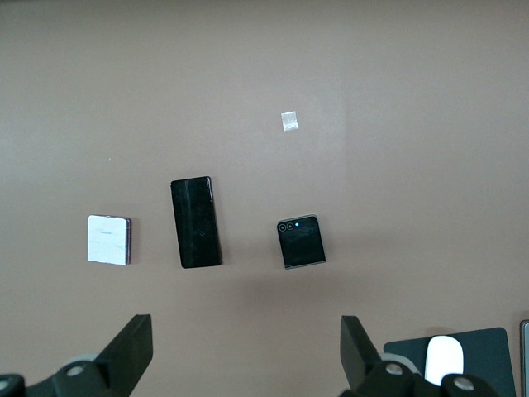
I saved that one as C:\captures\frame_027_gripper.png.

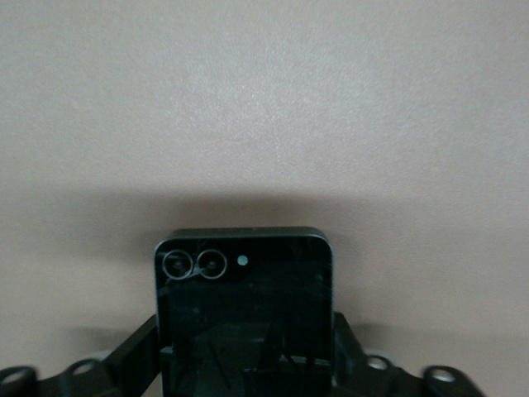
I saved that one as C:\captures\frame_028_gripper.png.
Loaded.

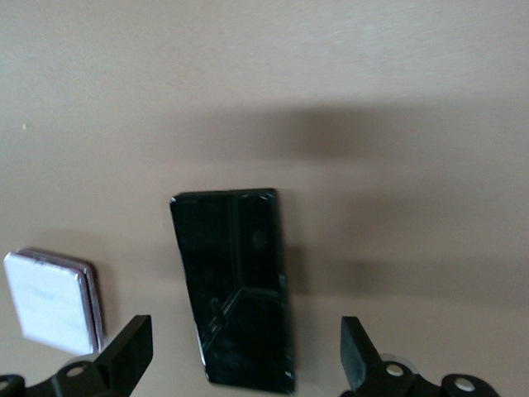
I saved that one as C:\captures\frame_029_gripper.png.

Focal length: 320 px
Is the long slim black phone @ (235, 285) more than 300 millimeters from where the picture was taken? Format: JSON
{"result": false}
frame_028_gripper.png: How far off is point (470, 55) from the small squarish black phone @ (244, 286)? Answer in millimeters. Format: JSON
{"result_mm": 129}
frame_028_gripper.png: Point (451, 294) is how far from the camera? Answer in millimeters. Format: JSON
{"result_mm": 141}
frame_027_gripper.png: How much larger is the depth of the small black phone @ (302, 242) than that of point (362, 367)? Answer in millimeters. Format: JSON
{"result_mm": 435}
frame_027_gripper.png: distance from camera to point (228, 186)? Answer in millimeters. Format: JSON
{"result_mm": 560}
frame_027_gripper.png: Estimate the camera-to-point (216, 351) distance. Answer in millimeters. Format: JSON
{"result_mm": 585}
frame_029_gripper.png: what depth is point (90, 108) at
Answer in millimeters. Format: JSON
{"result_mm": 207}
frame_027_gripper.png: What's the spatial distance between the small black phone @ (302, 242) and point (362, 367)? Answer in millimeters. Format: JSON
{"result_mm": 435}
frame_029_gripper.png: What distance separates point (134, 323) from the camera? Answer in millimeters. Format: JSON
{"result_mm": 138}
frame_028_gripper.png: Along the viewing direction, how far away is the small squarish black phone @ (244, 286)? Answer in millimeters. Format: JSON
{"result_mm": 123}
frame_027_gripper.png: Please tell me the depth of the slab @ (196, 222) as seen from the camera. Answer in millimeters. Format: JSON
{"result_mm": 560}
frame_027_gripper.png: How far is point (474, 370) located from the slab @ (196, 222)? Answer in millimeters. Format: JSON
{"result_mm": 545}
